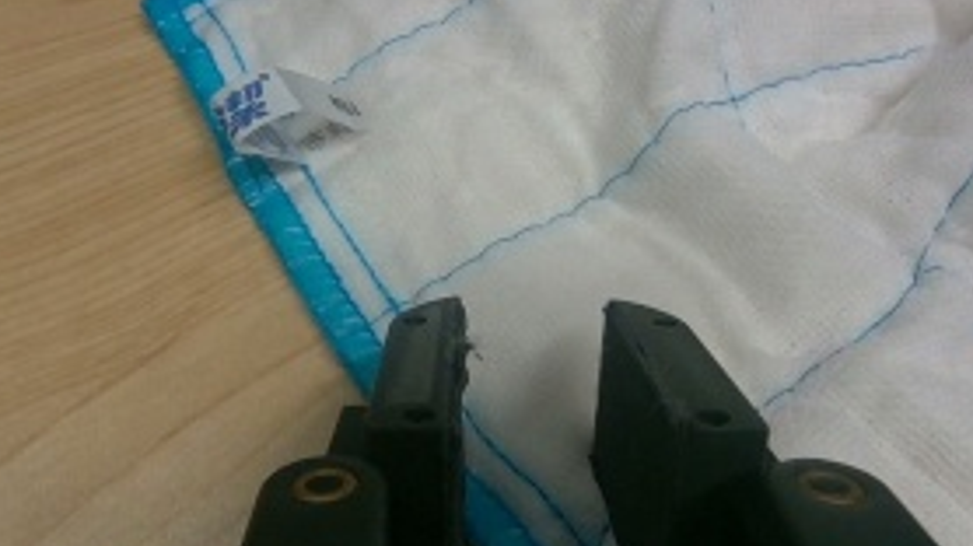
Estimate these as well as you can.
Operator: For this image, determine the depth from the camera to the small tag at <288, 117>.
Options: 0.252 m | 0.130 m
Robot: 0.130 m
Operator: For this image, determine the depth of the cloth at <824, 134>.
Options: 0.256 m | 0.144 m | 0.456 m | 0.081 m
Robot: 0.144 m
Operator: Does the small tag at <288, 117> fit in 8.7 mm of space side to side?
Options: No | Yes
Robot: No
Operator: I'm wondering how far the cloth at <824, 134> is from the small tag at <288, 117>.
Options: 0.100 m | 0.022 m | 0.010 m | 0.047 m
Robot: 0.100 m
